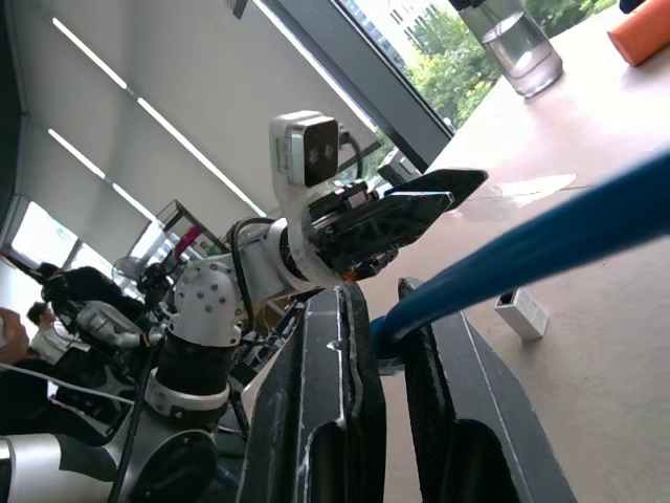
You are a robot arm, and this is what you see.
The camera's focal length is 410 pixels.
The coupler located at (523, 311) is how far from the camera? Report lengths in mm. 271 mm.
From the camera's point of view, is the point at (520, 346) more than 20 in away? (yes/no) No.
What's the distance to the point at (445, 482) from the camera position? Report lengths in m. 0.061 m.
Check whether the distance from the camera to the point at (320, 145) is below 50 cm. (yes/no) Yes.
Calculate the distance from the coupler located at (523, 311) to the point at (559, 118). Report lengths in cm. 29.5 cm.
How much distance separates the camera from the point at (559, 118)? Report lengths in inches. 18.0 in.
